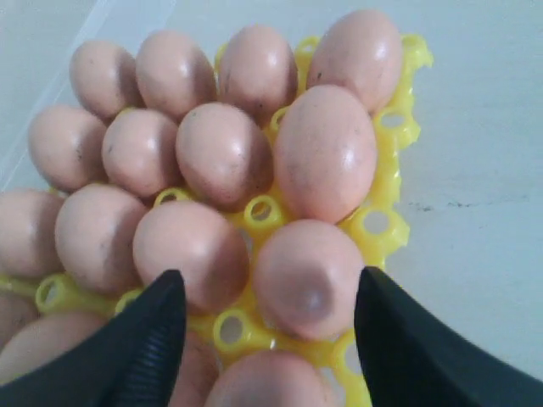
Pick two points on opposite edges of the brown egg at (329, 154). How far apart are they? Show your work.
Physical span ≈ 4.1 cm
Edges: (274, 154), (376, 154)
Span in pixels = 376 − 274 = 102 px
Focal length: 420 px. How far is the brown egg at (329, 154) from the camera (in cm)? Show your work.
Depth = focal length × physical span / span in pixels = 420 × 4.1 / 102 = 16.9 cm
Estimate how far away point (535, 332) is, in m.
0.171
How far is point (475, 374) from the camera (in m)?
0.068
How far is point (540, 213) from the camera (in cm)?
19.1
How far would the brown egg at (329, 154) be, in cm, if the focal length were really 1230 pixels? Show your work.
Depth = focal length × physical span / span in pixels = 1230 × 4.1 / 102 = 49.4 cm
